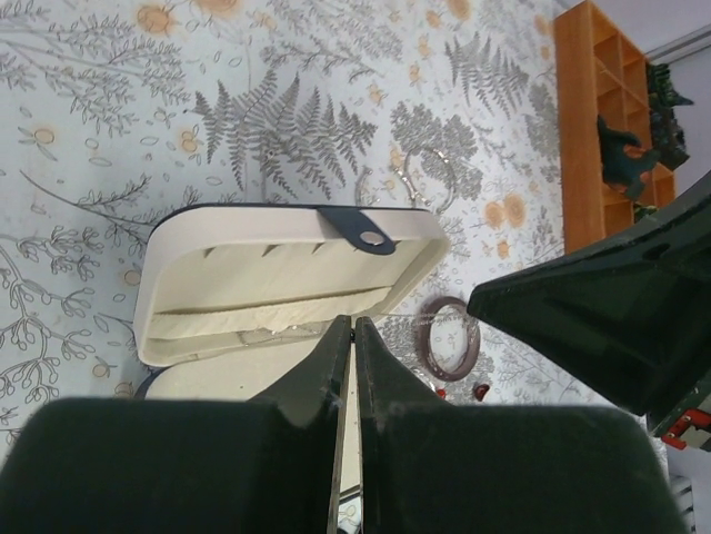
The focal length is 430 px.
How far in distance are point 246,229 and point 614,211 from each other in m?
0.575

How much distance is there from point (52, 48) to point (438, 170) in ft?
1.019

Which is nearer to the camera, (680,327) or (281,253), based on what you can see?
(680,327)

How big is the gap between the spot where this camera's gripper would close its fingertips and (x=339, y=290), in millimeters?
119

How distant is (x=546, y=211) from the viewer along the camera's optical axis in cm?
53.3

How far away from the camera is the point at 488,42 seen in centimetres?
50.0

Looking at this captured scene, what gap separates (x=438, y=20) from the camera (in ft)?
1.476

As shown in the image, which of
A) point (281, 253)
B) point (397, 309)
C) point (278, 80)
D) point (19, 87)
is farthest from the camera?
point (397, 309)

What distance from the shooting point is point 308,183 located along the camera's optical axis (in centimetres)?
33.3

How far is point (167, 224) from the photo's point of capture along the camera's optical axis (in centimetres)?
16.6

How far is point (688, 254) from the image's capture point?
139 mm

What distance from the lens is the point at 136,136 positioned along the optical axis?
0.865ft

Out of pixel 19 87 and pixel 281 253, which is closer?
pixel 281 253

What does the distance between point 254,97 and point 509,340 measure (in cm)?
34.2

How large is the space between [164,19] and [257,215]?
0.197 m

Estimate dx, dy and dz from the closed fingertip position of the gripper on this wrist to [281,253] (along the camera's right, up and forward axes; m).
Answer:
(-0.032, 0.028, 0.055)

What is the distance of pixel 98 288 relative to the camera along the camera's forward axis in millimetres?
243

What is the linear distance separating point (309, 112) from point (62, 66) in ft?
0.534

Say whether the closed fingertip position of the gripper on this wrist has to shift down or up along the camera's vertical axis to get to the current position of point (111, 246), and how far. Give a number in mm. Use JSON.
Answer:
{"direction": "up", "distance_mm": 34}

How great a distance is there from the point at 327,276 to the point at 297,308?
0.031 metres

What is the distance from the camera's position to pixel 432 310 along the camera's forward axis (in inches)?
15.32

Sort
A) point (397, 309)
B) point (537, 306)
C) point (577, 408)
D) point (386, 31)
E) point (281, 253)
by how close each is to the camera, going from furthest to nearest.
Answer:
1. point (386, 31)
2. point (397, 309)
3. point (281, 253)
4. point (537, 306)
5. point (577, 408)

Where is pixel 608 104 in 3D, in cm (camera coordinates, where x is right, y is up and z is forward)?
(35.6, 24.0, 60.8)

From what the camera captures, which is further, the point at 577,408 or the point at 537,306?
the point at 537,306

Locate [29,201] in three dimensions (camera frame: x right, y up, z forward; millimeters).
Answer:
(-176, 38, 229)

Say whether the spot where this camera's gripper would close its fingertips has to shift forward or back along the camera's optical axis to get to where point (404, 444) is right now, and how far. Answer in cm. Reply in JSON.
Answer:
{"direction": "back", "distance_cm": 11.4}

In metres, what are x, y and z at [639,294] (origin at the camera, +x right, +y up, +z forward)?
(0.105, -0.008, 0.160)
